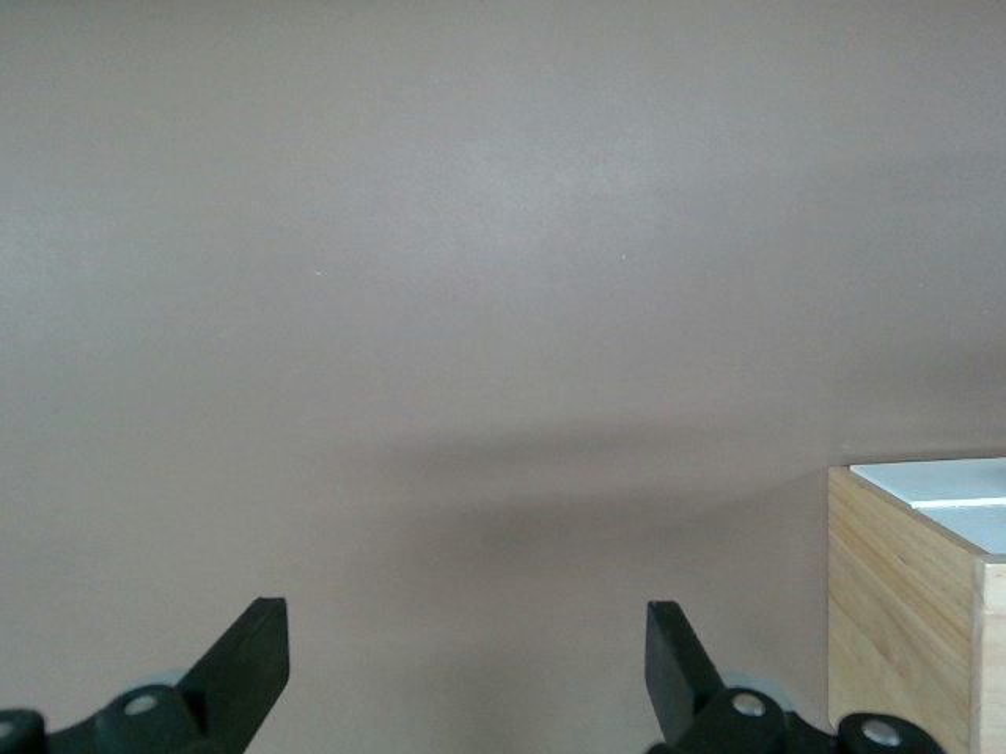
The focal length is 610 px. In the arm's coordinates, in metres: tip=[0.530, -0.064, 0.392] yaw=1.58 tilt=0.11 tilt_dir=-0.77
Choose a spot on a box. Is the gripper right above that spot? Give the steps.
Box: at (904, 597)
Where the gripper would land: (531, 378)
Gap right in the image ≈ 0.274 m
Gap up in the image ≈ -0.144 m
Image right, in the arm's axes = (cos(yaw), sin(yaw)) = (cos(1.58), sin(1.58)) = (-0.009, 1.000)
Image up, in the arm's axes = (-sin(yaw), cos(yaw)) = (-1.000, -0.009)
Move = gap right * image right + gap up * image up = 0.274 * (-0.009, 1.000) + (-0.144) * (-1.000, -0.009) = (0.142, 0.275) m
Target = tip + move = (0.530, -0.064) + (0.142, 0.275) = (0.672, 0.211) m
Length of the move = sqrt(0.142^2 + 0.275^2) = 0.309 m
Lined up (within 0.02 m)? 0.309 >= 0.02, so no
